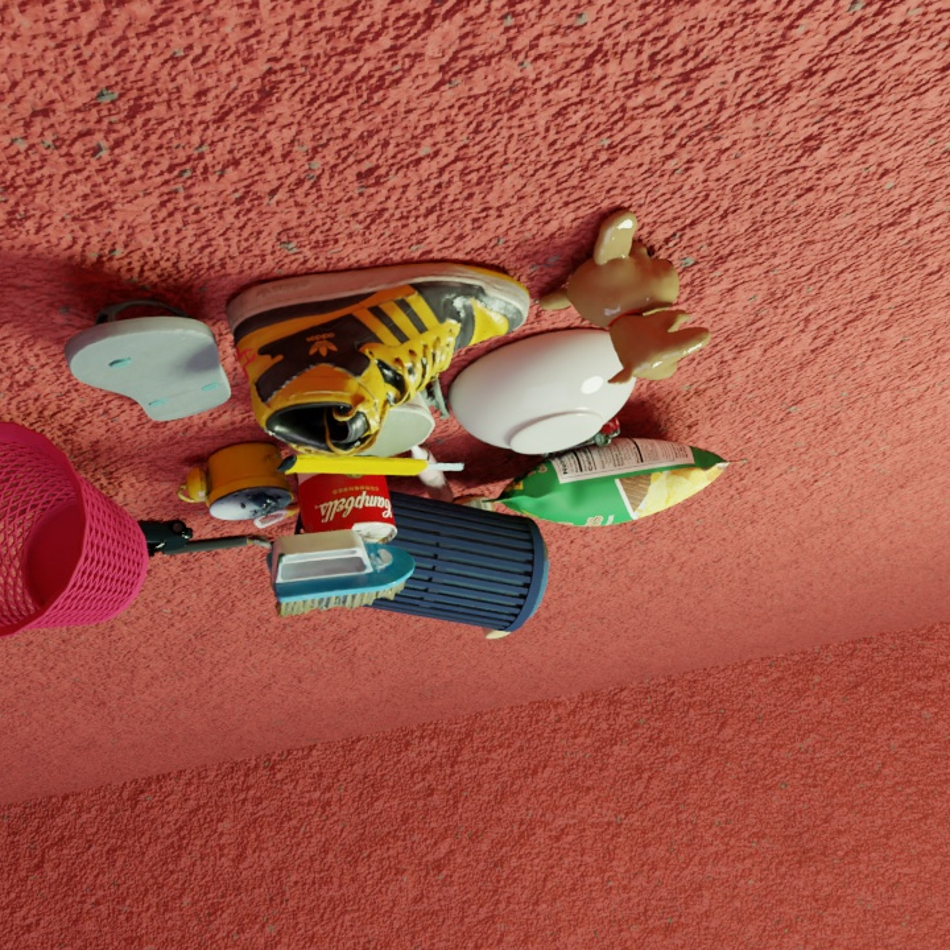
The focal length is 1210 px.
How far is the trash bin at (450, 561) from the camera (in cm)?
128.1
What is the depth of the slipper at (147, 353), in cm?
92.0
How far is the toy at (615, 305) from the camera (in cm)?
93.0
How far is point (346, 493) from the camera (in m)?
1.097
